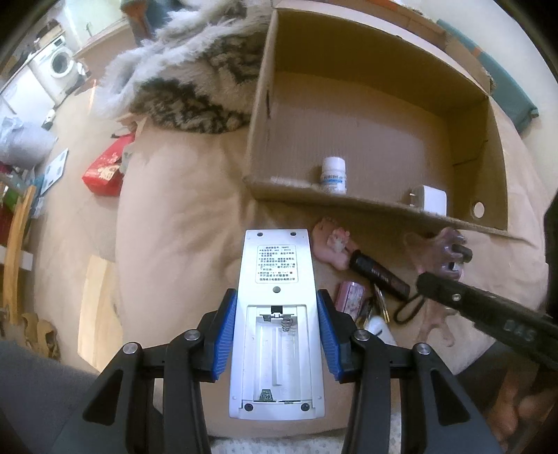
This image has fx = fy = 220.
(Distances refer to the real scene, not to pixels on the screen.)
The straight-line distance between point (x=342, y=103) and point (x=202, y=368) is 11.1 inches.
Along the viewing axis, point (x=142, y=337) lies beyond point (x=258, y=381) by 3.1 inches.
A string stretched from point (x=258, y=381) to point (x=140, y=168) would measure 10.5 inches.
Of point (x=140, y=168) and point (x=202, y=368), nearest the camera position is point (x=202, y=368).
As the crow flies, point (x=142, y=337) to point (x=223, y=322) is 5.7 inches.
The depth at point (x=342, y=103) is 8.6 inches.
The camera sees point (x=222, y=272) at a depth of 7.4 inches.
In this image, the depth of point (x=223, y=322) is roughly 3.4 inches.
